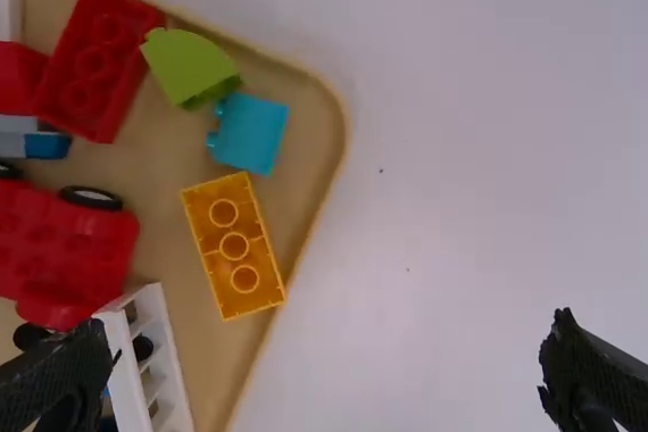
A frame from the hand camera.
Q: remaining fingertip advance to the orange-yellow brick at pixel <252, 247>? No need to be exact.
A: 10 cm.
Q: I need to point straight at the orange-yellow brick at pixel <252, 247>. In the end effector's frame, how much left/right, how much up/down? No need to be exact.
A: Left by 3 cm, then down by 5 cm.
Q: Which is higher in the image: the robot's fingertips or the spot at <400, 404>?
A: The robot's fingertips.
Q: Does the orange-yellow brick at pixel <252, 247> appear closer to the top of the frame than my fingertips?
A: Yes.
